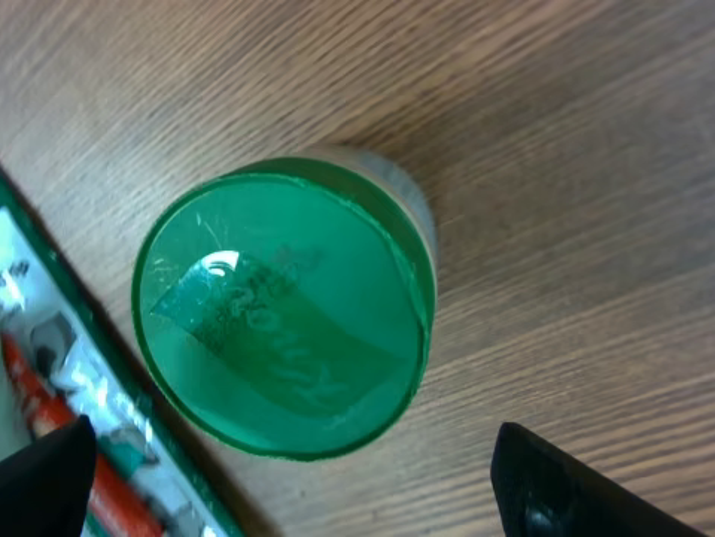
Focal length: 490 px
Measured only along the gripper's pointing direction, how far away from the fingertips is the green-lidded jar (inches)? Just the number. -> 0.5
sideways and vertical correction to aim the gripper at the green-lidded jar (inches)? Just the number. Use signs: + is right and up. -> (0.0, 1.2)
